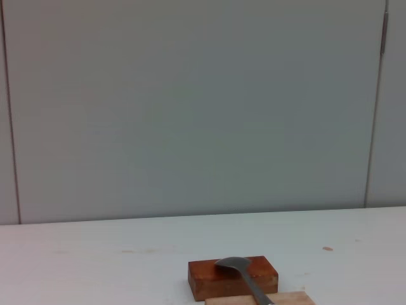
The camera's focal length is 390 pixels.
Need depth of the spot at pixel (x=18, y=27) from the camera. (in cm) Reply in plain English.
The z-distance from the camera to the spot at pixel (x=18, y=27) is 37.2 centimetres.

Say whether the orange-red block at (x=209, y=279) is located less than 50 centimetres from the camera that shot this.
yep

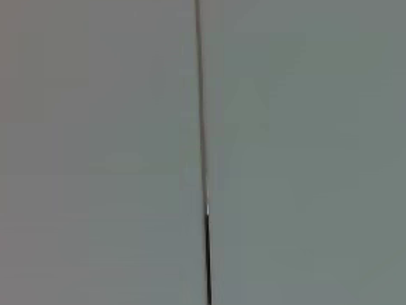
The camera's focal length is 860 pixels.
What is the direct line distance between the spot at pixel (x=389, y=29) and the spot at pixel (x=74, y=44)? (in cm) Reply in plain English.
The Euclidean distance from the spot at pixel (x=389, y=29) to the spot at pixel (x=74, y=44) measures 15.0 centimetres.

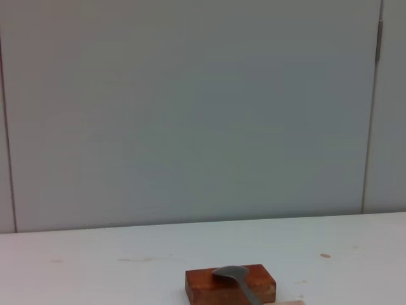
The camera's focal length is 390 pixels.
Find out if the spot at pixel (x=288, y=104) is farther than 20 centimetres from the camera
yep

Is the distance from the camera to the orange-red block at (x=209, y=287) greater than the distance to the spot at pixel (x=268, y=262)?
nope

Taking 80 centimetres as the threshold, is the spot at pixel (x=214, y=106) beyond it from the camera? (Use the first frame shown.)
nope

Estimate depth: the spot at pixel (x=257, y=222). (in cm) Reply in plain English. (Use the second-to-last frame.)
Measured from the camera, the spot at pixel (x=257, y=222) is 41.3 centimetres away.

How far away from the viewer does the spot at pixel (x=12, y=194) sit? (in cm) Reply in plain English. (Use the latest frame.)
Along the camera's viewing axis, the spot at pixel (x=12, y=194) is 41.2 centimetres out.

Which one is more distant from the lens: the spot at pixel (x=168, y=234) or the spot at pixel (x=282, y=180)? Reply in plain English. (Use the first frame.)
Of the spot at pixel (x=168, y=234) and the spot at pixel (x=282, y=180), the camera is farther from the spot at pixel (x=282, y=180).

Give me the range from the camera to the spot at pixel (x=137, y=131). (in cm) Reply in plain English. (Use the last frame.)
The range from the camera to the spot at pixel (x=137, y=131) is 41.3 centimetres.

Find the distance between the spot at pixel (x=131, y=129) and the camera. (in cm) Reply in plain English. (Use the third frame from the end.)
The spot at pixel (x=131, y=129) lies at roughly 41.3 centimetres from the camera.

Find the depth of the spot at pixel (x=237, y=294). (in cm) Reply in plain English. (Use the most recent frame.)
The z-distance from the camera to the spot at pixel (x=237, y=294) is 27.4 centimetres.

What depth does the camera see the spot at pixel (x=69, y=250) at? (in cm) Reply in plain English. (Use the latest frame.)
Measured from the camera, the spot at pixel (x=69, y=250) is 37.5 centimetres away.

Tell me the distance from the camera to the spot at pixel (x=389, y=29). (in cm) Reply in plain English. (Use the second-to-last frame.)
The distance from the camera to the spot at pixel (x=389, y=29) is 39.9 centimetres.

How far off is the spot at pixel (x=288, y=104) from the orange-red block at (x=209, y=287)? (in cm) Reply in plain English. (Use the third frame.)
As the crow flies, the orange-red block at (x=209, y=287) to the spot at pixel (x=288, y=104) is 23.8 centimetres.

